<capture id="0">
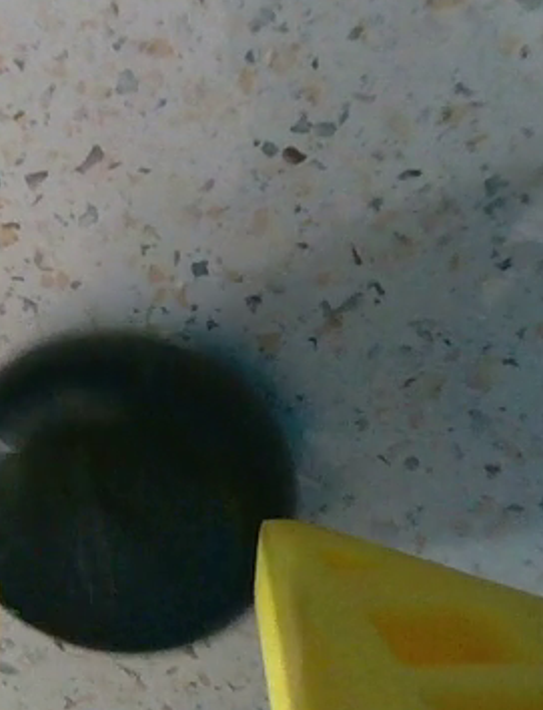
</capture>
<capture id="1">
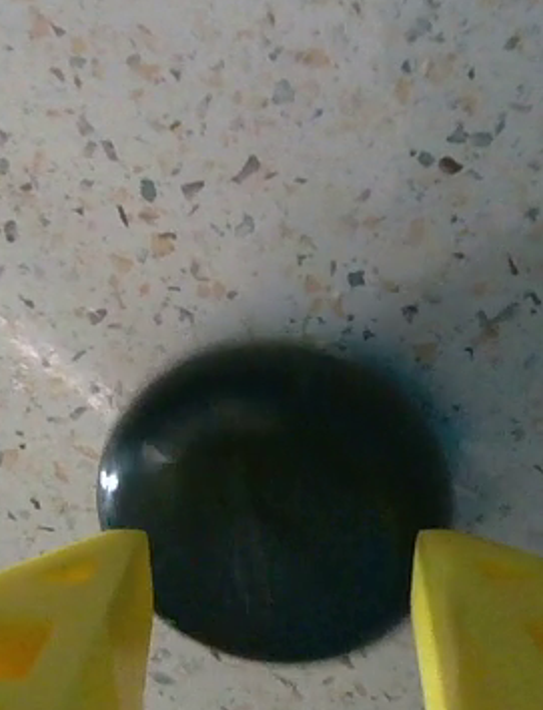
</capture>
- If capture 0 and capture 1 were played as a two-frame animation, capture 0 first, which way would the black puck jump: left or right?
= right
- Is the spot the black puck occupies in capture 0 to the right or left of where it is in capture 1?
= left
